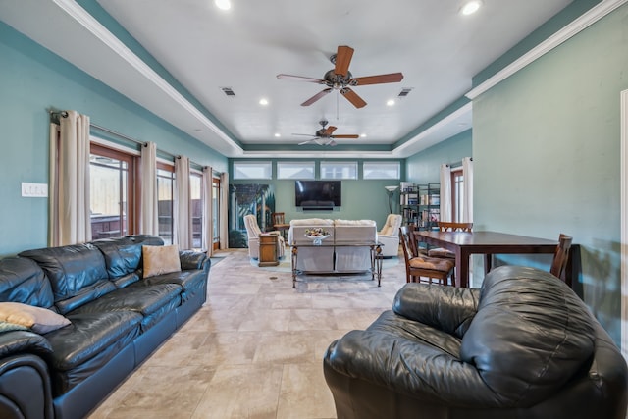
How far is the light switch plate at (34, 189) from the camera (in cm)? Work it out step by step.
Endpoints: (21, 189), (48, 190)
Actual size ≈ 25.6 cm
Size in pixels = √((48 - 21)² + (190 - 189)²) = 27 px
Focal length ≈ 260 px
Depth = focal length × actual size / size in pixels = 260 × 25.6 / 27 = 246.5 cm
